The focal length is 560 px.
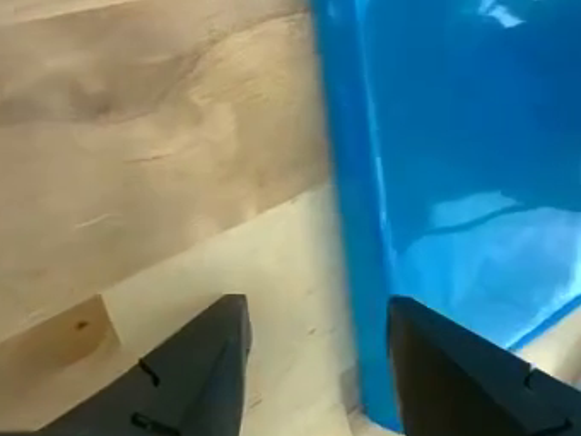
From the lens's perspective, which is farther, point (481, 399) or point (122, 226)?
point (122, 226)

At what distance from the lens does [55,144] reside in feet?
0.275

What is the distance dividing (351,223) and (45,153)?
0.067 metres

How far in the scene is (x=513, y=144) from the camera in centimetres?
15.4

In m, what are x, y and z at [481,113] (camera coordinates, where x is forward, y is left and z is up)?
(0.143, -0.048, 0.027)

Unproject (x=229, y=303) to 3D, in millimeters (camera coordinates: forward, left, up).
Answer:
(99, 11, -15)

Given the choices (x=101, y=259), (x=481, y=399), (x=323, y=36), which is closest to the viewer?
(x=481, y=399)

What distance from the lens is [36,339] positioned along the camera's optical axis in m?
0.085

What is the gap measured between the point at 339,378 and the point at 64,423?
0.080 m

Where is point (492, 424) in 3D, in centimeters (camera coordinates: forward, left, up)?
(6.7, -2.4, -2.5)

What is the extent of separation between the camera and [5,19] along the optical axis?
78 millimetres

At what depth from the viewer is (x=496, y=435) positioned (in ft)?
0.216

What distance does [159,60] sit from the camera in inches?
3.65

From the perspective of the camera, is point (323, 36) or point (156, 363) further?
point (323, 36)

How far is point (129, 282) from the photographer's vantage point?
0.093 m

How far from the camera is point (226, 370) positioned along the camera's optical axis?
8.2 centimetres

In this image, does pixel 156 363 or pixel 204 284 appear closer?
pixel 156 363

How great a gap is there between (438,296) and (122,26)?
95mm

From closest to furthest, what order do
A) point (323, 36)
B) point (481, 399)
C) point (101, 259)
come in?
point (481, 399), point (101, 259), point (323, 36)

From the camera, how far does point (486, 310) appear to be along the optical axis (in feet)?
0.501

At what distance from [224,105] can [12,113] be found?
3.7cm

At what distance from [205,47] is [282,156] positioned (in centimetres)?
2.6

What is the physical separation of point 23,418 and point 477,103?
12.2 centimetres
